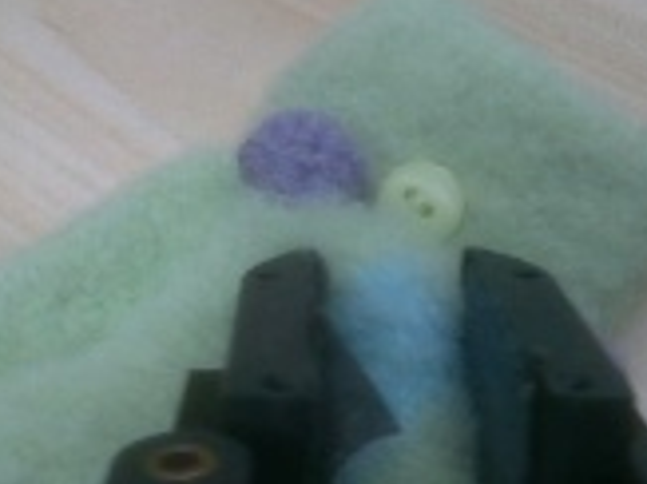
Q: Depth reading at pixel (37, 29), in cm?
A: Pixel (37, 29) sits about 14.5 cm away.
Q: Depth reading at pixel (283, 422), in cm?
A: Pixel (283, 422) sits about 7.0 cm away.
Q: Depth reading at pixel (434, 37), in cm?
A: Pixel (434, 37) sits about 11.3 cm away.
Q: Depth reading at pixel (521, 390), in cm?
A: Pixel (521, 390) sits about 7.4 cm away.
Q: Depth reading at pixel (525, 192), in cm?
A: Pixel (525, 192) sits about 10.1 cm away.
